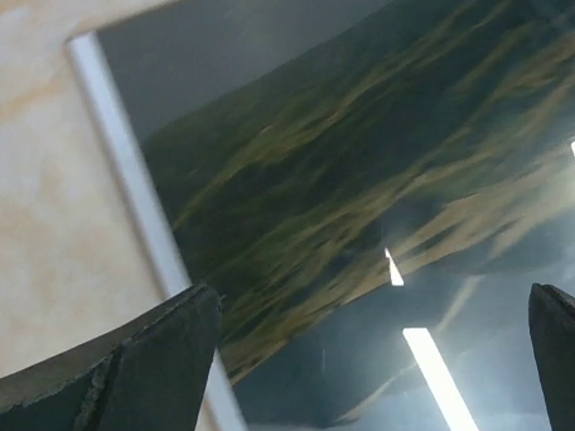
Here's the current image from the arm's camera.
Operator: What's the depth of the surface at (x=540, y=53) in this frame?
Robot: 27.7 cm.
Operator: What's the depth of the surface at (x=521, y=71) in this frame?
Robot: 27.8 cm.
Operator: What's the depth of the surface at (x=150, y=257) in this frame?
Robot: 30.5 cm.
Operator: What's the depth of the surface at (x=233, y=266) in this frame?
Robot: 29.7 cm.
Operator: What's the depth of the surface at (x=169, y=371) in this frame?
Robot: 11.7 cm.
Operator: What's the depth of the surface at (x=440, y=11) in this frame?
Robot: 28.5 cm.
